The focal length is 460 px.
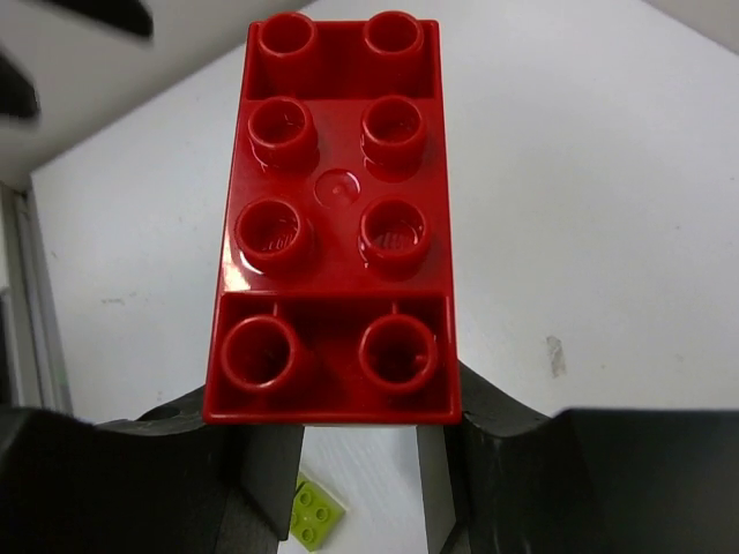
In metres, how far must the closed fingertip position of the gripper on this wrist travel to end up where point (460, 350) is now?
0.22

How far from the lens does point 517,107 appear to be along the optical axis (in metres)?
0.45

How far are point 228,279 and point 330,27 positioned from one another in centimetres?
4.8

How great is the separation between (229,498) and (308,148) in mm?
56

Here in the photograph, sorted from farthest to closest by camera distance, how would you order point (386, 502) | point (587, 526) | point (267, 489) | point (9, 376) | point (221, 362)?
point (9, 376) > point (386, 502) > point (267, 489) > point (221, 362) > point (587, 526)

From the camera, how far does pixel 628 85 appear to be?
42.5 cm

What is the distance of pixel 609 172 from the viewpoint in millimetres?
391

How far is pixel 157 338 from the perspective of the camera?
16.86 inches

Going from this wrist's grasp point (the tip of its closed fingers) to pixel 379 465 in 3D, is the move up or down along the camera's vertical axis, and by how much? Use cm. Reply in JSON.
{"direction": "down", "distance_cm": 12.2}

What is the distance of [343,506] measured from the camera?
327mm

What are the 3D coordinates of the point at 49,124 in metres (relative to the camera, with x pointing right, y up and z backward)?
(-0.421, 0.190, -0.570)

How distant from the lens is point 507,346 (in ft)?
1.14

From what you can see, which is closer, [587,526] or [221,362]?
[587,526]

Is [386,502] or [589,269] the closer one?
[386,502]

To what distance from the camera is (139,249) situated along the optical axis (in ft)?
1.58

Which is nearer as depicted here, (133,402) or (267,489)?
(267,489)

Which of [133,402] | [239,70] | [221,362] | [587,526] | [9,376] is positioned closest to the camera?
[587,526]

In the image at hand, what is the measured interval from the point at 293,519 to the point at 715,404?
0.974 ft

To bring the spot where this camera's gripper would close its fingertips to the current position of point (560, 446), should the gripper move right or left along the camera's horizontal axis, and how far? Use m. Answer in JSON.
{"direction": "right", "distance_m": 0.020}

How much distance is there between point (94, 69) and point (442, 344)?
2.158 feet

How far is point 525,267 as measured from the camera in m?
0.37

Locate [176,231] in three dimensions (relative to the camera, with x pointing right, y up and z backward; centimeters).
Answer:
(-21.8, 4.5, -48.2)

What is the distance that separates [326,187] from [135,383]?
0.41 m

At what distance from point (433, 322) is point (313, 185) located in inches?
1.20

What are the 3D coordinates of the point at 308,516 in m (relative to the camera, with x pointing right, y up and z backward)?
(-0.049, -0.169, -0.313)

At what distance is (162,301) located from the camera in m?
0.45

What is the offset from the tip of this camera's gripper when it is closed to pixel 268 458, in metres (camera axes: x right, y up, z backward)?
(-0.016, -0.017, 0.060)
